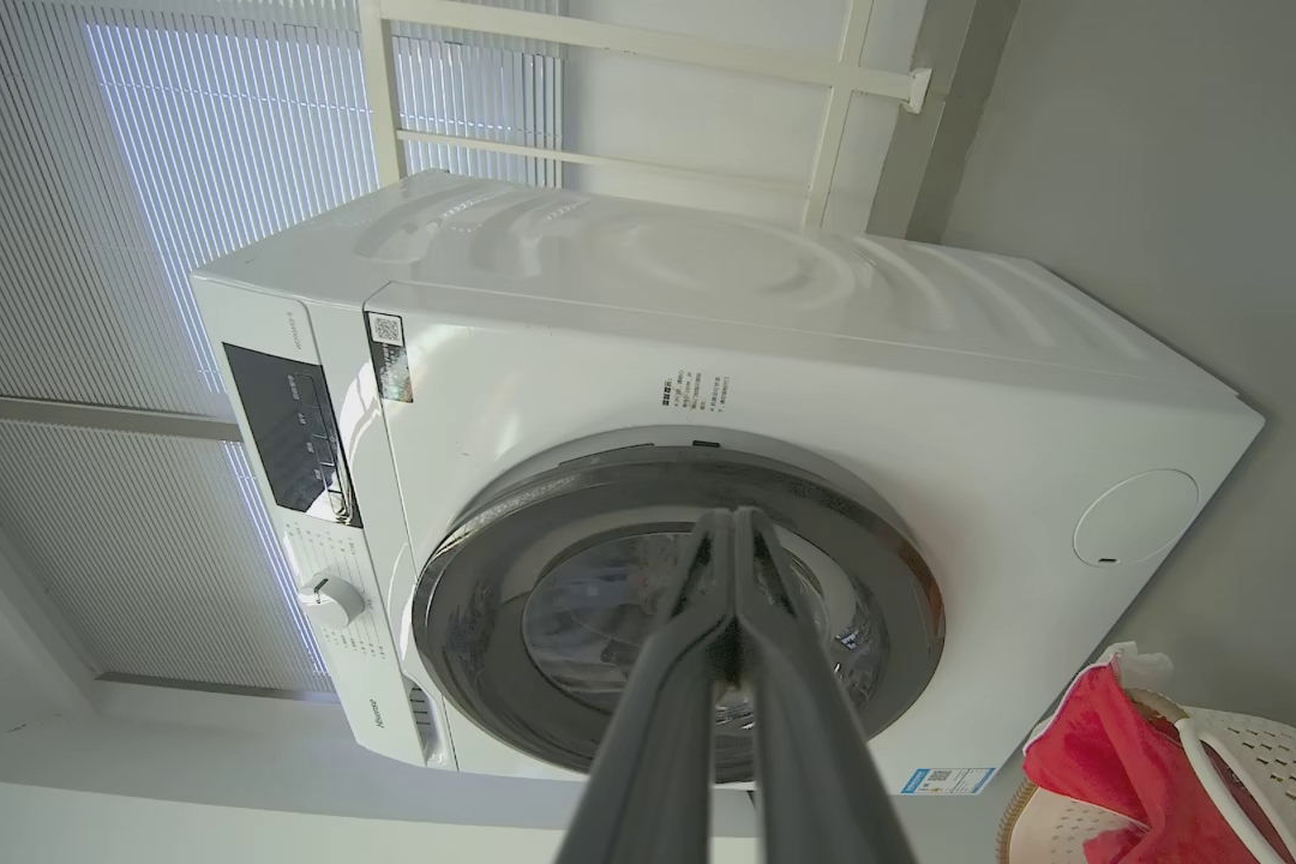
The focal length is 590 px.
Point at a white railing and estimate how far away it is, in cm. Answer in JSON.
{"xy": [851, 79], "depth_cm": 96.3}
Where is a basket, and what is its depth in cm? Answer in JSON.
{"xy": [1277, 766], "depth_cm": 31.4}
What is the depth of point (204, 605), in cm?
160.7
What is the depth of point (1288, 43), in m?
0.431
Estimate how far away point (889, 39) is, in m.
0.999
